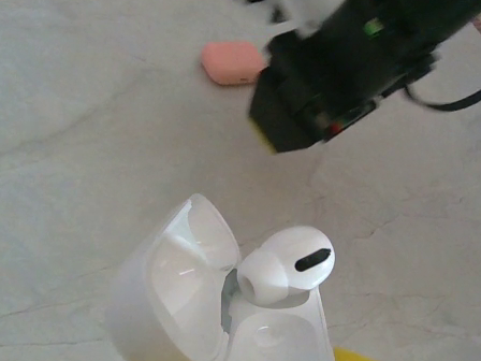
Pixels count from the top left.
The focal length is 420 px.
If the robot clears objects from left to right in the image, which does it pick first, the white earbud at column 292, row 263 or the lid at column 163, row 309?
the lid
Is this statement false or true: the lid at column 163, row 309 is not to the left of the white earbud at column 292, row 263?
false
